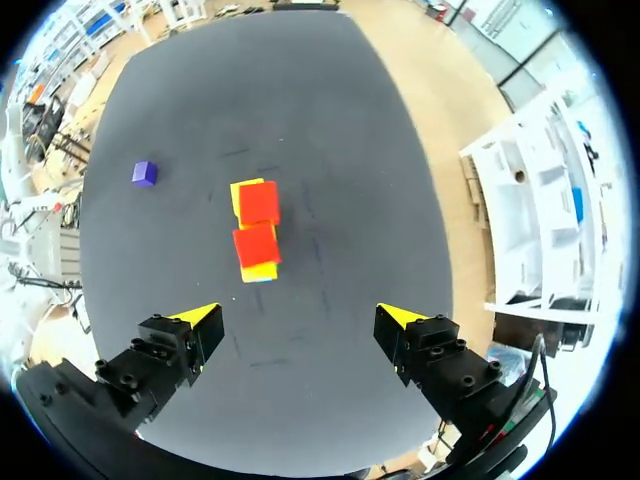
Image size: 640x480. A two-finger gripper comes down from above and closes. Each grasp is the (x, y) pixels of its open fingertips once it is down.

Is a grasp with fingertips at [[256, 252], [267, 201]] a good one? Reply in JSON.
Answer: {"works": false, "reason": "too_narrow"}

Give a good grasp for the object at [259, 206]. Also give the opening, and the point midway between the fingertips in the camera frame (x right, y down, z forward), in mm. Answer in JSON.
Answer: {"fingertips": [[231, 230], [292, 227]], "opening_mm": 55, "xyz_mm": [-40, -4, 184]}

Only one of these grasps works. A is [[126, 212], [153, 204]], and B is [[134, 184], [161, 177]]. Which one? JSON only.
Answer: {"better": "B", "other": "misses"}

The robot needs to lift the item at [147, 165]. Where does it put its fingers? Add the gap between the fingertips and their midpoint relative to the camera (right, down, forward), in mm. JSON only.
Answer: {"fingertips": [[132, 180], [165, 172]], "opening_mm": 77, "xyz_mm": [-252, -90, 258]}

